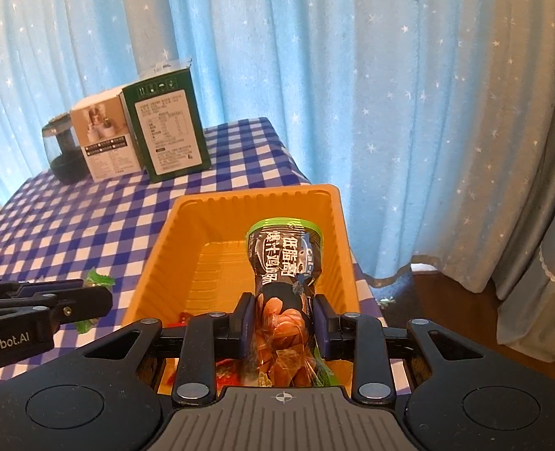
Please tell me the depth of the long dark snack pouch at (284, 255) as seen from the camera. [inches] 6.1
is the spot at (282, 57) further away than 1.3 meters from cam no
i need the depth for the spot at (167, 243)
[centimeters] 34.3
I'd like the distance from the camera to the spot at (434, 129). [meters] 0.803
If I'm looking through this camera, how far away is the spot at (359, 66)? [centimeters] 70.7
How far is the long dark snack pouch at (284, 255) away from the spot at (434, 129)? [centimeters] 84.8
